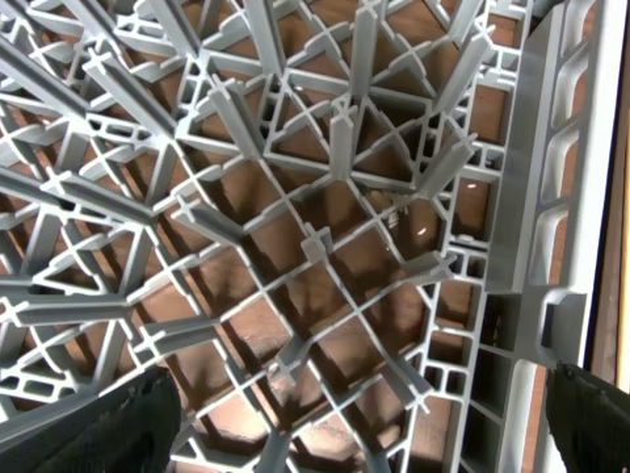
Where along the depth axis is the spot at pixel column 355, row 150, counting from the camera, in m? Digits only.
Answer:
0.257
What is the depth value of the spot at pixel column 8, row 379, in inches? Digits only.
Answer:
9.9
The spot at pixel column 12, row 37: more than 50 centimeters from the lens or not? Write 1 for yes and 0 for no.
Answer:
0
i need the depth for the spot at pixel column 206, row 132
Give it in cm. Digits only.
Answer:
27.2
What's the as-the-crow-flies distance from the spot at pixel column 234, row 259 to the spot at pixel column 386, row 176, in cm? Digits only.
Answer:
10.5
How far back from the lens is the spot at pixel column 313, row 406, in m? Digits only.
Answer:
0.250
